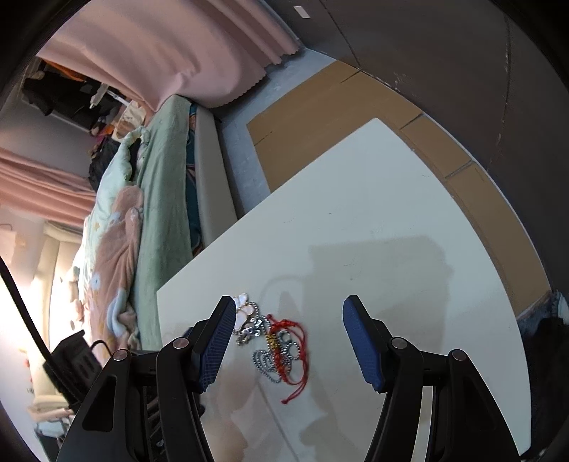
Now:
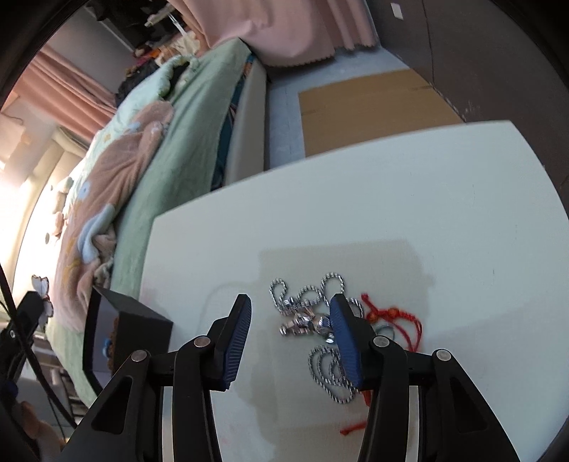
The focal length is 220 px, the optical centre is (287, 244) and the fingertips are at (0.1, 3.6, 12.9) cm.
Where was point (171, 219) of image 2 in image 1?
[170, 287]
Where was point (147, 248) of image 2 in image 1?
[158, 313]
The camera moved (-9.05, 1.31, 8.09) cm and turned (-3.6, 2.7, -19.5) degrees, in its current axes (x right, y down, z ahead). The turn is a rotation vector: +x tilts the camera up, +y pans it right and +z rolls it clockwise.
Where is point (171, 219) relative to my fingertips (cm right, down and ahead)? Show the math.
In image 1: (170, 287)
Lens distortion: too large to triangulate
Estimated depth: about 23.7 cm
Right of the camera: about -13.9 cm
Down from the camera: about -3.1 cm
Offset = (right, down, depth) - fingertips = (-13.9, -3.1, 23.7) - (0.1, 3.6, 12.9) = (-14.0, -6.7, 10.8) cm
Is that point where the fingertips would close? no
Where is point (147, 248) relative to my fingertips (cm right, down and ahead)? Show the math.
In image 1: (158, 313)
Lens distortion: too large to triangulate
Estimated depth: about 24.2 cm
Right of the camera: about -18.1 cm
Down from the camera: about 0.4 cm
Offset = (right, down, depth) - fingertips = (-18.1, 0.4, 24.2) - (0.1, 3.6, 12.9) = (-18.2, -3.2, 11.3) cm
Is that point where the fingertips would close? no
